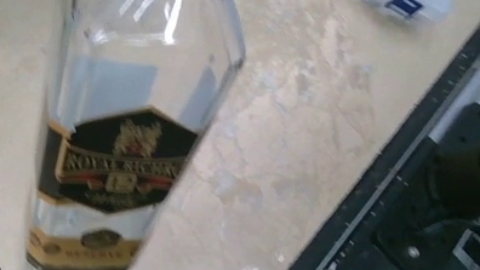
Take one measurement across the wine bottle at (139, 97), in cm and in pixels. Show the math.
Real size: about 6.5 cm
Opposite edges: (46, 91), (219, 103)
Size in pixels = sqrt((219 - 46)^2 + (103 - 91)^2) = 173 px
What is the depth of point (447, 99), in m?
0.526
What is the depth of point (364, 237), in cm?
45.5
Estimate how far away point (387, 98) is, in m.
0.502
